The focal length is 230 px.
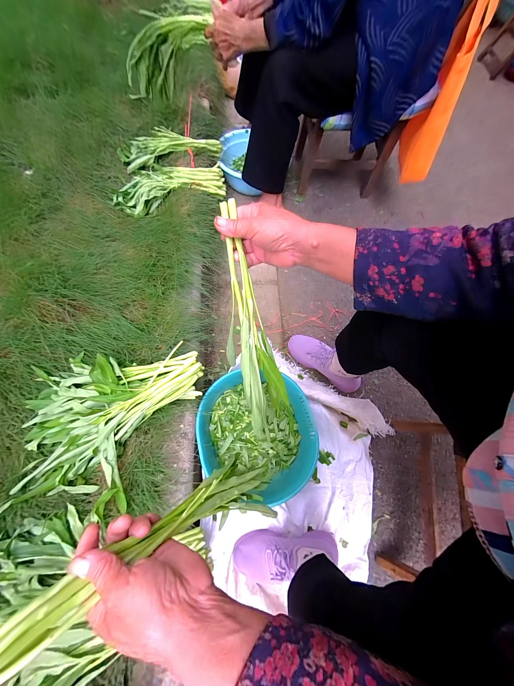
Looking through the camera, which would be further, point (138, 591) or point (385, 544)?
point (385, 544)

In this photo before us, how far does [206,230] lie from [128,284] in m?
0.29

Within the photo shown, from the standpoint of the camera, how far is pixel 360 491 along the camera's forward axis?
571 mm

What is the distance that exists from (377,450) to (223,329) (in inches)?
23.00

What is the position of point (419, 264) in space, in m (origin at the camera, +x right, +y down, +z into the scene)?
(0.176, -0.085, 0.247)

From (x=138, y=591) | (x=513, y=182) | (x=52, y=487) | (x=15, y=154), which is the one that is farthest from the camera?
(x=513, y=182)

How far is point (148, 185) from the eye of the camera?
2.603ft

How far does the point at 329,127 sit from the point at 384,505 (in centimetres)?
113.2

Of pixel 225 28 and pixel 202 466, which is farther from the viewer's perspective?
pixel 225 28

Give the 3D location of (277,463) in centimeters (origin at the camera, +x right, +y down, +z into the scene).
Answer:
(5.4, 32.6, 61.7)

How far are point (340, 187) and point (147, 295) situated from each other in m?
0.94

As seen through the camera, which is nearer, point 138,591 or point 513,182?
point 138,591

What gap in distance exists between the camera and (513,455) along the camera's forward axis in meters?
0.20

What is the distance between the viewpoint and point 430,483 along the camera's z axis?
21.09 inches

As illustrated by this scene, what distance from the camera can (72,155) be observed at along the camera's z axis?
0.88m

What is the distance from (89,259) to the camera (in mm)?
723

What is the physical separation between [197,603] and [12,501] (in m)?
0.52

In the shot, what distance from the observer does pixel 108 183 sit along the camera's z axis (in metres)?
0.87

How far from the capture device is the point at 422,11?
525mm

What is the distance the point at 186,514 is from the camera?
25.9 cm

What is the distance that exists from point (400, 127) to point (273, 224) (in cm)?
87.0

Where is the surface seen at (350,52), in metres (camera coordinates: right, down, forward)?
(0.241, -0.748, 0.587)

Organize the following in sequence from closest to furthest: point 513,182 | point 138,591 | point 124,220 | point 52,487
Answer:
point 138,591 → point 52,487 → point 124,220 → point 513,182
